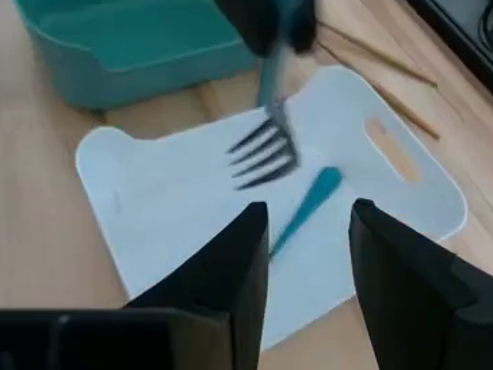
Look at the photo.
Where, right or left, would the teal tray @ (134, 35) be in a left-right mirrored copy of the picture?
Right.
In a 1x2 grid whose cells are indexed by increasing x, which cell contains the teal tray @ (134, 35), column 1 or column 0?
Column 0.
